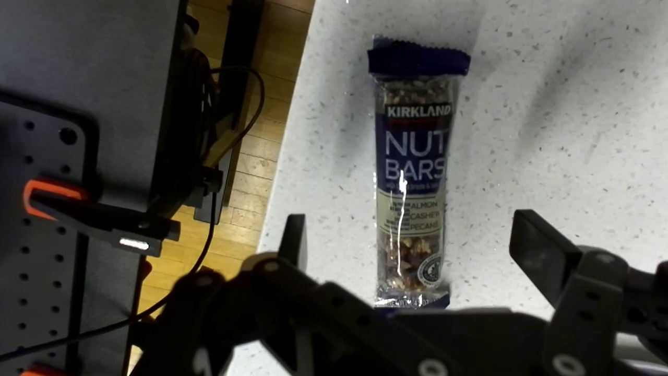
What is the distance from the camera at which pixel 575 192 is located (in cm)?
21.3

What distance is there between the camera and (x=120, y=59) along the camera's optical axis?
26.1cm

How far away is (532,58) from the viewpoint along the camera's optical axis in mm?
187

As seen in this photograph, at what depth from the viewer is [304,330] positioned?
0.310 feet

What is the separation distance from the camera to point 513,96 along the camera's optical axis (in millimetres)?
193

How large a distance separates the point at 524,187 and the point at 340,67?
12.0 cm

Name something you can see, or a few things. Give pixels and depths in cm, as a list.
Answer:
- nut bar (413, 173): 18.7 cm

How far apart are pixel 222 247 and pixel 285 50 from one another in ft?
2.114

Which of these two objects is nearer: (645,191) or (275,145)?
(645,191)

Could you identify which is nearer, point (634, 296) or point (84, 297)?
point (634, 296)

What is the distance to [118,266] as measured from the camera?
31.8 cm

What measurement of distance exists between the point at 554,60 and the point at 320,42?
0.379ft

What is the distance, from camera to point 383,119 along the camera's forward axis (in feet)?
0.599

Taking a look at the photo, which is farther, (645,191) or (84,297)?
(84,297)

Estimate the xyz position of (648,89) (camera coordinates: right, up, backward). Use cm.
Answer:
(15.8, 4.8, -19.3)

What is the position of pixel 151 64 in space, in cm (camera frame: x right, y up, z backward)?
(-12.8, 8.2, -26.3)

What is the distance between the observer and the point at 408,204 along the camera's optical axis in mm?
193

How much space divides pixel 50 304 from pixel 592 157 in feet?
1.335
